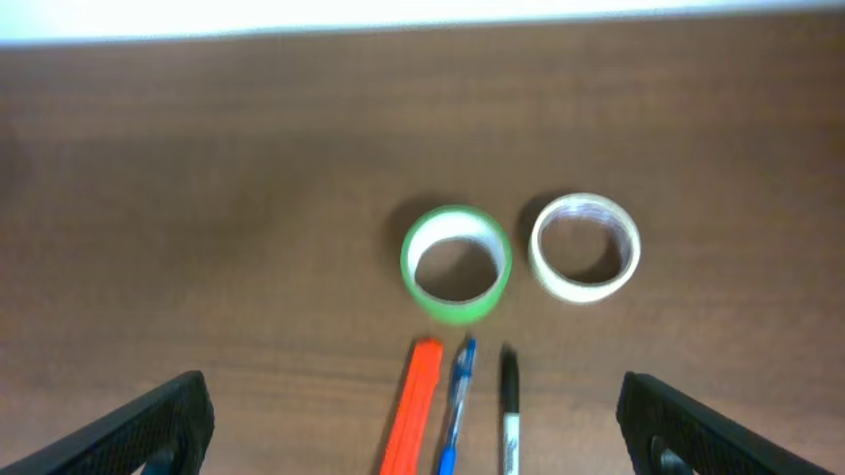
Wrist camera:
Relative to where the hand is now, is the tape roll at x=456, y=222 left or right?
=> right
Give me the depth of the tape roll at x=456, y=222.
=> 38 cm
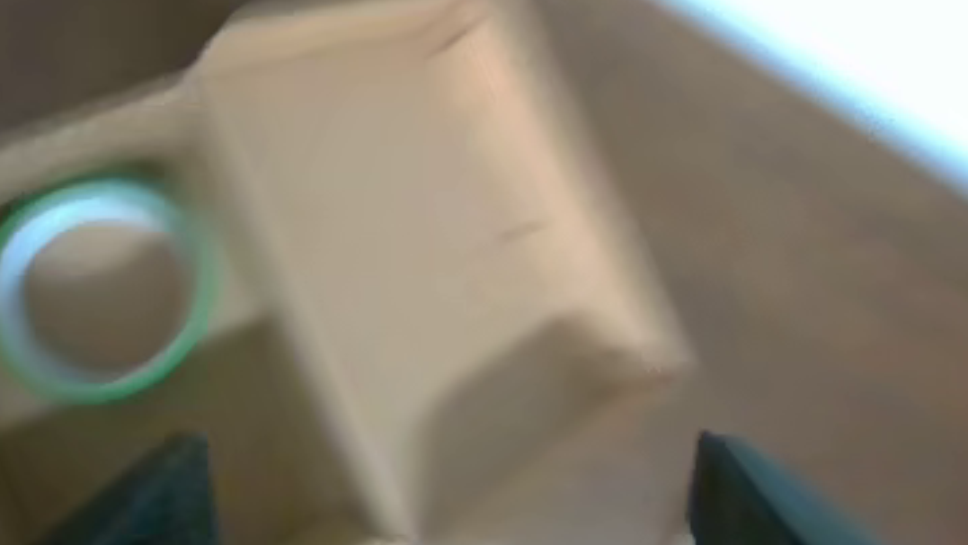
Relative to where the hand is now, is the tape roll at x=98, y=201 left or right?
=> left
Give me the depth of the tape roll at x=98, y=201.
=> 40 cm
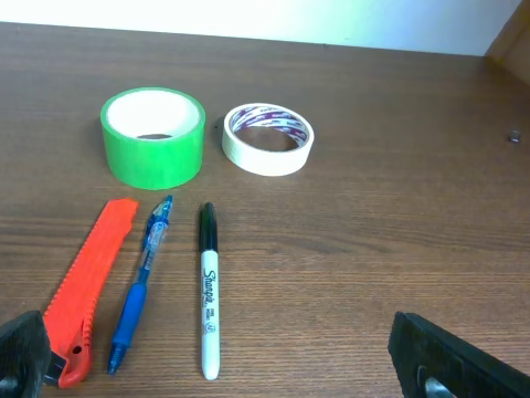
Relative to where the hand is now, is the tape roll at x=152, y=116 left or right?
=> left
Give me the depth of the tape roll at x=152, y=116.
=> 36 cm
